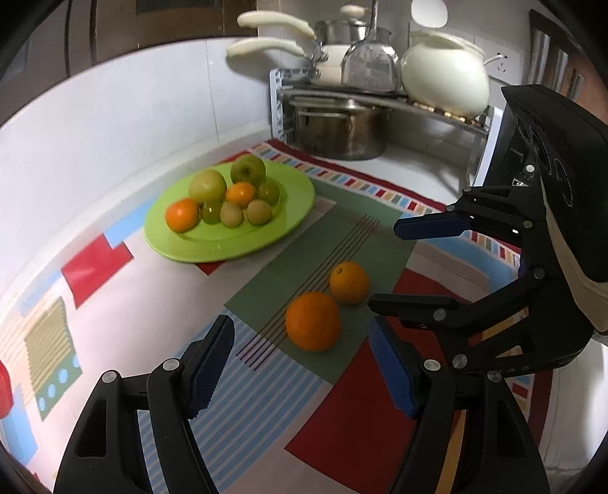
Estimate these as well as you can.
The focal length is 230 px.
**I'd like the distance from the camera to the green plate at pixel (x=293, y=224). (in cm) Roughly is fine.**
23 centimetres

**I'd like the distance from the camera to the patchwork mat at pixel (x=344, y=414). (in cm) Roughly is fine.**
13 centimetres

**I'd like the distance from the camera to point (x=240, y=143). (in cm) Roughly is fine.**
39 centimetres

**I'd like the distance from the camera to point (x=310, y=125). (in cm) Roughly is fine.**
36 centimetres

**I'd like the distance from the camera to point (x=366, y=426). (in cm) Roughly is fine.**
12 centimetres

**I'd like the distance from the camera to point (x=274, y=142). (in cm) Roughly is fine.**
42 centimetres

